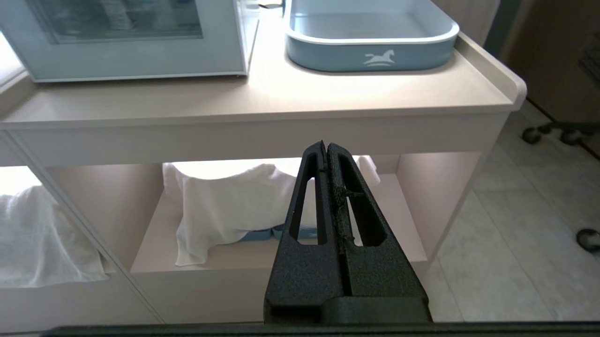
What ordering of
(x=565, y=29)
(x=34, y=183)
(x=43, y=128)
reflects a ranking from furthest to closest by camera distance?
(x=565, y=29)
(x=34, y=183)
(x=43, y=128)

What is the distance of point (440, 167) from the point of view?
729mm

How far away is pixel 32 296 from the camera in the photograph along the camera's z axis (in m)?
0.866

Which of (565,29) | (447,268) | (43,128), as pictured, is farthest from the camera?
(565,29)

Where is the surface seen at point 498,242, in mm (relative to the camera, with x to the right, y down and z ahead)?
(848, 312, 1305)

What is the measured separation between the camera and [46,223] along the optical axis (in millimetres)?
769

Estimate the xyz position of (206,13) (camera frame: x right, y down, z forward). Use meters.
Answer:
(-0.147, -0.243, 0.472)

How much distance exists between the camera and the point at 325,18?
0.778m

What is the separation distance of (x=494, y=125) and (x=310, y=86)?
0.321m

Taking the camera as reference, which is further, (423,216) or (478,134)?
(423,216)

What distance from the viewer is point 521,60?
2.071 metres

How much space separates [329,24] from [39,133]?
2.083 feet

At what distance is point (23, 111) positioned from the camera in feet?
1.596

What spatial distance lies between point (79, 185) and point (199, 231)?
0.957 ft

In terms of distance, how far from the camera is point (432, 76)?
0.553 meters

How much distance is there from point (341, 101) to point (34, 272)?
913 millimetres

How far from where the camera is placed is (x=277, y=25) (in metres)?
0.751

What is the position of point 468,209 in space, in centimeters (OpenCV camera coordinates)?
(77.8, 18.5, 141.7)

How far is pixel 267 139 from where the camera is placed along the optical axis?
50.8cm

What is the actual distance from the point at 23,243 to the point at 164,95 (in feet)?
2.131

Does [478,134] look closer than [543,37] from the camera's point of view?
Yes

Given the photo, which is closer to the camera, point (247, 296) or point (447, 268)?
point (247, 296)

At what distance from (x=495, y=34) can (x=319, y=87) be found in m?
2.078
